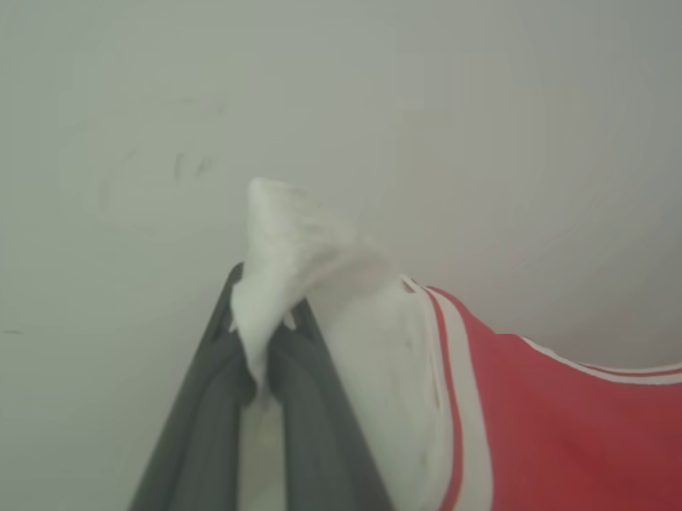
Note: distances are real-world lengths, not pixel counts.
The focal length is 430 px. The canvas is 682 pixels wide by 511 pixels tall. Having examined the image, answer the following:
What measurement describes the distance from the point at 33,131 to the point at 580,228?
0.317m

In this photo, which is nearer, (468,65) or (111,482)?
(468,65)

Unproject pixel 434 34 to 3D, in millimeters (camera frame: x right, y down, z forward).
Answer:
(48, -115, 226)

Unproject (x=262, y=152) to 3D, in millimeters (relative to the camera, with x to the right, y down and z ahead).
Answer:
(-42, -55, 226)

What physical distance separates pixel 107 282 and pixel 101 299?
0.038ft

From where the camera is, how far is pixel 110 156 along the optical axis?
0.210 m

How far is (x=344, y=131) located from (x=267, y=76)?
50 mm

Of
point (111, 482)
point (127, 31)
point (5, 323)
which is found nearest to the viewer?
point (127, 31)

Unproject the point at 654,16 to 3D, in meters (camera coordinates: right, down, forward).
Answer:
(0.171, -0.131, 0.246)

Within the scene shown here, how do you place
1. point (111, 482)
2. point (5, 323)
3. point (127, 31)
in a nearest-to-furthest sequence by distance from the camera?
point (127, 31) < point (5, 323) < point (111, 482)

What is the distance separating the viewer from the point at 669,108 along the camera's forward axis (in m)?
0.266

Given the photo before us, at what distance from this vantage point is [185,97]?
209mm

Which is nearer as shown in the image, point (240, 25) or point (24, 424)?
point (240, 25)

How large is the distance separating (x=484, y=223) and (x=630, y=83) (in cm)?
11.1

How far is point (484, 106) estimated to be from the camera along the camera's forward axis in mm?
243

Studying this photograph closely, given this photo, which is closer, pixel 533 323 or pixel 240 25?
pixel 240 25

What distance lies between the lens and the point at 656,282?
0.307 metres

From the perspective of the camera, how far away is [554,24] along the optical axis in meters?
0.237

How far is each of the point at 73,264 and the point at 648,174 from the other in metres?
0.343

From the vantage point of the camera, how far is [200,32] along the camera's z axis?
201 millimetres

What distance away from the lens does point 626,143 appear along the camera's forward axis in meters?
0.268

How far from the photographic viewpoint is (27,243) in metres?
0.214

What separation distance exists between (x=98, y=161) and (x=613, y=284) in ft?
1.060
